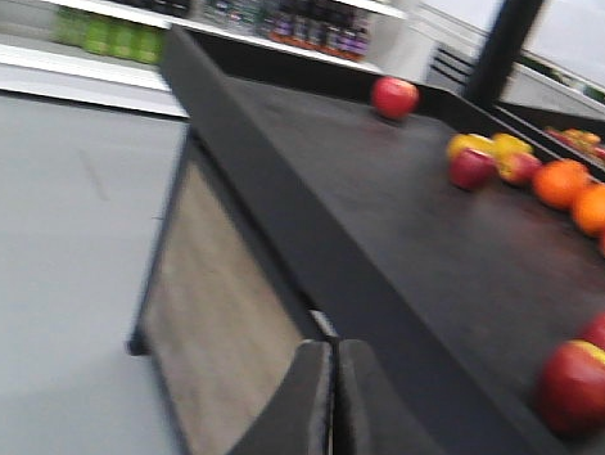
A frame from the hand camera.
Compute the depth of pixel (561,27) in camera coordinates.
217 cm

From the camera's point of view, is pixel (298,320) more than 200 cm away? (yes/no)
no

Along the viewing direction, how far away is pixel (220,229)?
114 cm

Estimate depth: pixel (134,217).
215 cm

